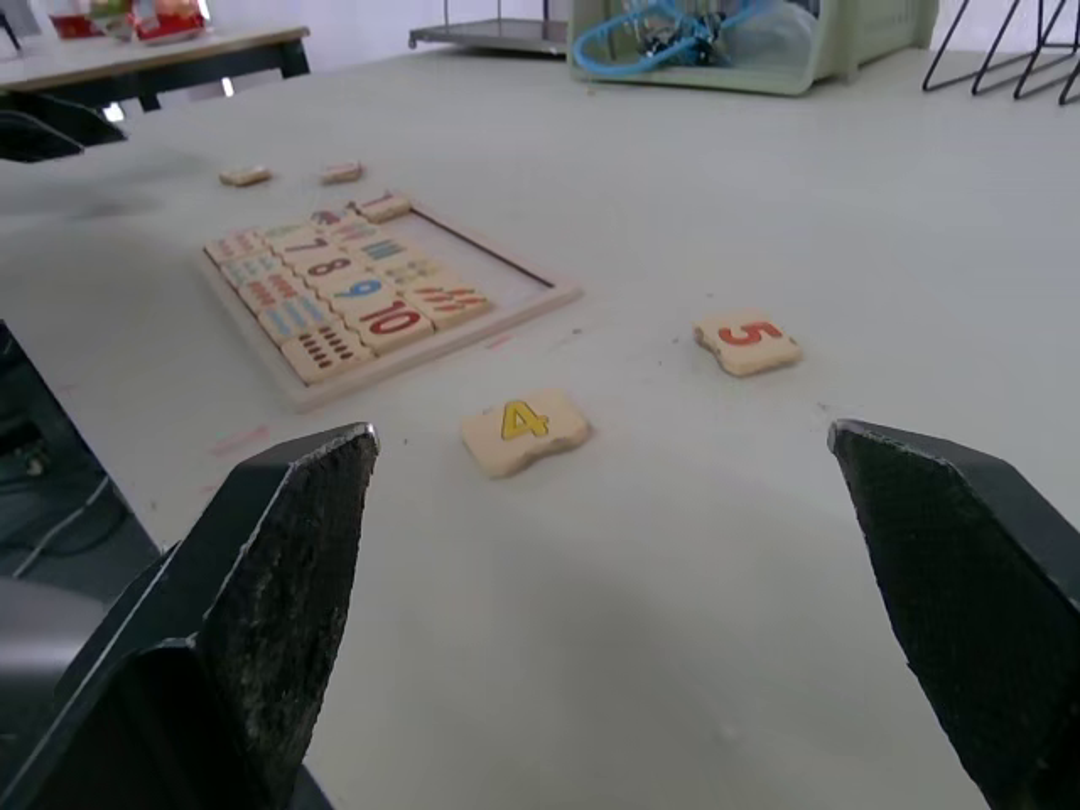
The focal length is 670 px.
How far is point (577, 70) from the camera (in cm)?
64.6
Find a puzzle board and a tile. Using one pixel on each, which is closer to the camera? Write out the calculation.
Puzzle board: pixel (257, 291), depth ≈ 31.3 cm
Tile: pixel (534, 426), depth ≈ 20.8 cm
Depths: 20.8 < 31.3
Answer: tile
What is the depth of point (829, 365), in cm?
22.8
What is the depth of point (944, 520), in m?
0.075
